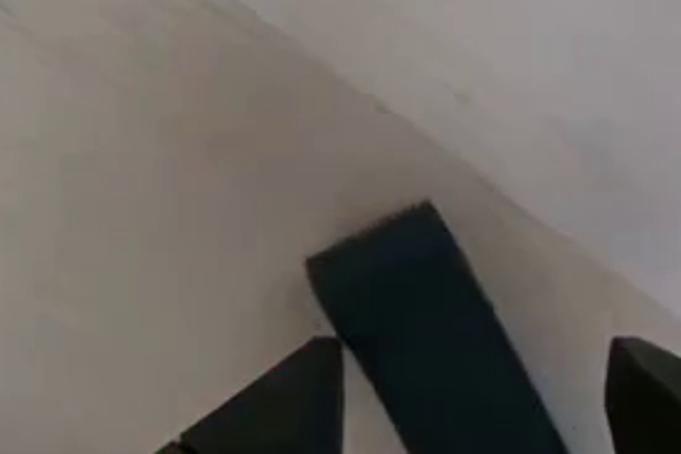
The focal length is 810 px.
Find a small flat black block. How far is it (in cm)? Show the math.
Position in the image: (452, 391)
Edges: (396, 429), (521, 360)
Size in the image = √((521 − 396)² + (429 − 360)²) = 143 px
Physical size ≈ 2.0 cm
Depth = focal length × physical size / size in the image = 810 × 2.0 / 143 = 11.3 cm
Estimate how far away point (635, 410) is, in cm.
9.7
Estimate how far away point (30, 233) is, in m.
0.108
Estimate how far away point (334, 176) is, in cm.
11.2
